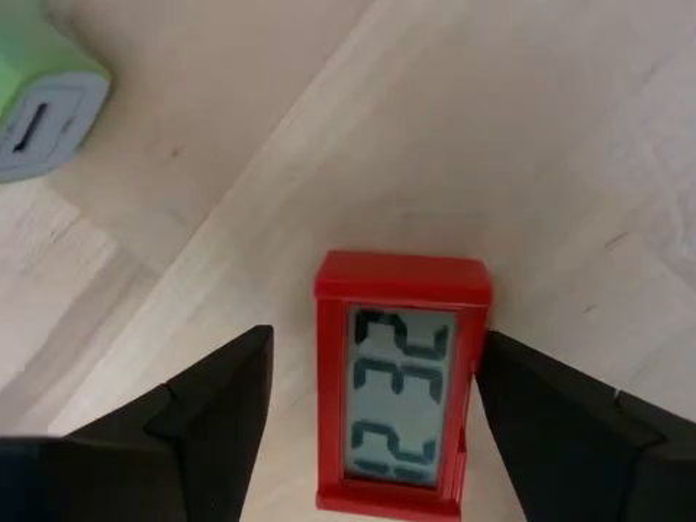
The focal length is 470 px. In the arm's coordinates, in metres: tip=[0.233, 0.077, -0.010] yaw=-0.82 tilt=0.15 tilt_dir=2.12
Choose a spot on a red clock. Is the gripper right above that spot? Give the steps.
Red clock: pixel (402, 383)
Going straight down, the gripper lands at: (374, 347)
Error right in the image ≈ 0.007 m
Error up in the image ≈ -0.005 m
Image right, in the arm's axes = (cos(yaw), sin(yaw)) = (cos(-0.82), sin(-0.82)) = (0.682, -0.731)
Image up, in the arm's axes = (-sin(yaw), cos(yaw)) = (0.731, 0.682)
Move = error right × image right + error up × image up = 0.007 × (0.682, -0.731) + (-0.005) × (0.731, 0.682) = (0.001, -0.009) m
New position = tip + move = (0.233, 0.077) + (0.001, -0.009) = (0.234, 0.068) m
Length of the move = √(0.001² + (-0.009)²) = 0.009 m
Lined up (within 0.02 m)? 0.009 < 0.02, so yes
